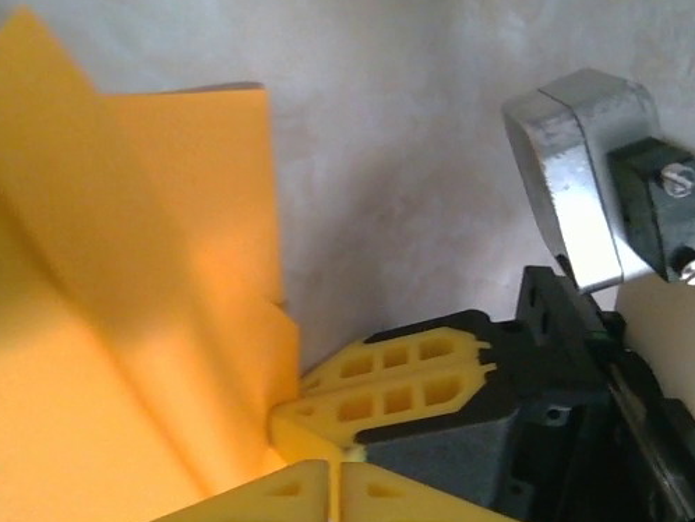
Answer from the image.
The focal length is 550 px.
what is distance of the paper located at (62,341) to the camera -> The camera sees the paper located at (62,341) at a depth of 11.4 centimetres.
What distance separates the surface at (172,219) from the camera? -> Along the camera's viewing axis, the surface at (172,219) is 12.7 centimetres out.
In terms of distance to the camera, which is greater: the surface at (263,376) or the surface at (78,419)? -> Between the surface at (263,376) and the surface at (78,419), the greater distance from the camera belongs to the surface at (263,376).
Compute the depth of the surface at (422,429) in camera coordinates. -> Looking through the camera, the surface at (422,429) is about 12.7 centimetres away.
The surface at (390,392) is how far from the camera? -> From where the picture was taken, the surface at (390,392) is about 14.5 centimetres away.
The surface at (221,327) further away than the surface at (88,409)? True or false? -> True.
What's the 3D distance the paper located at (62,341) to the surface at (390,392)? -> The direct distance between the paper located at (62,341) and the surface at (390,392) works out to 8.1 centimetres.
What's the spatial distance between the surface at (221,327) and the surface at (263,376)? -> distance from the surface at (221,327) to the surface at (263,376) is roughly 2.2 centimetres
